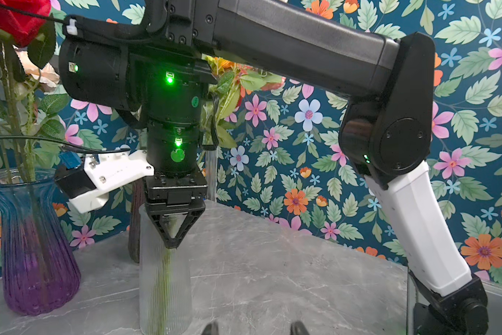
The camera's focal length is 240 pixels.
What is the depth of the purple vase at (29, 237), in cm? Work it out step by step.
Physical size ≈ 23.1 cm
Edges: (12, 169), (48, 311)
Size in pixels = √((48 − 12)² + (311 − 169)²) = 146 px
Depth = focal length × physical size ÷ size in pixels = 240 × 23.1 ÷ 146 = 38.0 cm
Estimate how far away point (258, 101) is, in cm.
83.4
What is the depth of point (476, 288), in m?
0.322
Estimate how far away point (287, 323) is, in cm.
44.6
